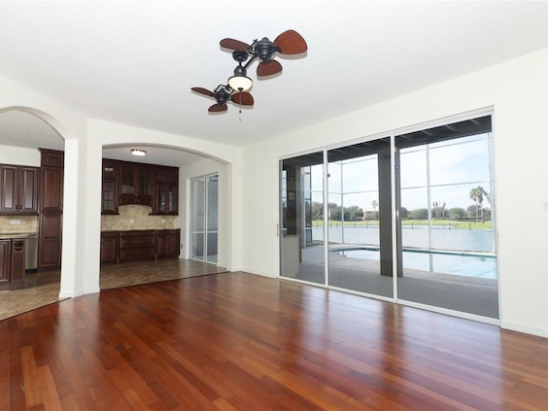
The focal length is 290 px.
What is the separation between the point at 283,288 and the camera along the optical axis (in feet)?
16.5

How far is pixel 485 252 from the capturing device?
3664 mm

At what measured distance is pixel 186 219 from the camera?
8.70 meters

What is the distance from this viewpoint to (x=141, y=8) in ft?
7.41

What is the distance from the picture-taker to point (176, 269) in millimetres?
6838

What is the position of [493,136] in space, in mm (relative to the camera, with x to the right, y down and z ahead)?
(2509, -791, 3398)

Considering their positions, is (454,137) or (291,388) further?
(454,137)

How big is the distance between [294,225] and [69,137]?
4140 mm

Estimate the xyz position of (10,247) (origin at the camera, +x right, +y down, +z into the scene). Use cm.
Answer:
(-447, 71, 480)

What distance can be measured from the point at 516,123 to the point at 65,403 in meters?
4.63

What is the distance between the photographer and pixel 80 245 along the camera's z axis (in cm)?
447

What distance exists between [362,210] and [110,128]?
14.7 ft

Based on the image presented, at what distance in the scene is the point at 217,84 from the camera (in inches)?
140

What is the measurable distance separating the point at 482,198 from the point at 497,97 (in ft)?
3.77

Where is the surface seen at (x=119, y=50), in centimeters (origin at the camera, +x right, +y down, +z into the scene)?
(-152, -152, 280)

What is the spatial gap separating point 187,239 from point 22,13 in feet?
22.4

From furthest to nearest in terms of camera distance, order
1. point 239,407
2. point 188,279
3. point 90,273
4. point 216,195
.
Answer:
point 216,195 > point 188,279 > point 90,273 > point 239,407

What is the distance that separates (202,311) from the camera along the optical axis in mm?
3714

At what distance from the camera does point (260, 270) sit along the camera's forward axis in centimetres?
623

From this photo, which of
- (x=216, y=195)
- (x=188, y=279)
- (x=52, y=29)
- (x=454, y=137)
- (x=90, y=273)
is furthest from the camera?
(x=216, y=195)

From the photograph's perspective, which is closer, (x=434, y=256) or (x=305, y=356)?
(x=305, y=356)

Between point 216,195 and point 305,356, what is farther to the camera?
point 216,195

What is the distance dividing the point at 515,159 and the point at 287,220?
12.2ft
